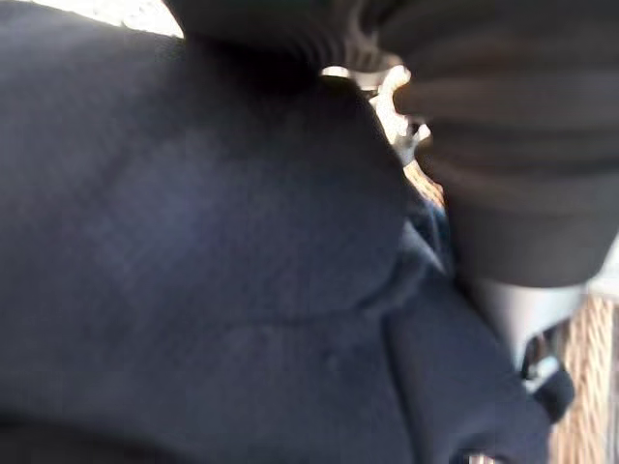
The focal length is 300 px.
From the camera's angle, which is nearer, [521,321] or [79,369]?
[79,369]

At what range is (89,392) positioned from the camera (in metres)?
0.077

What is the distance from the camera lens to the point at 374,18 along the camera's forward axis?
0.070 meters

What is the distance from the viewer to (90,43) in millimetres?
111

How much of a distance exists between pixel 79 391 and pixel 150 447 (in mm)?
23

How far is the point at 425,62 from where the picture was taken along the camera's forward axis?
8.2 cm

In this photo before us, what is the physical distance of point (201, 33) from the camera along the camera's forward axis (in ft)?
0.348

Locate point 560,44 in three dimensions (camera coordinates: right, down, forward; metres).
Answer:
(0.041, -0.035, 0.050)

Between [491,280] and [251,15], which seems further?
[491,280]

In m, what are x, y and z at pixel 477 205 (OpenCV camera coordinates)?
(0.047, -0.013, 0.088)

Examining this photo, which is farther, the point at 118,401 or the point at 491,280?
the point at 491,280

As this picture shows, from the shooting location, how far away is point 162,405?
0.090 meters

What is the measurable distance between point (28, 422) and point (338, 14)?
0.139 meters

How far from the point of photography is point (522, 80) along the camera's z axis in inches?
3.28

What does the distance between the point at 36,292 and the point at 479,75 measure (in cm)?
14.4

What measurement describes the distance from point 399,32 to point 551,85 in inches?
1.80

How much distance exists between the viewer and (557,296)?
103 mm
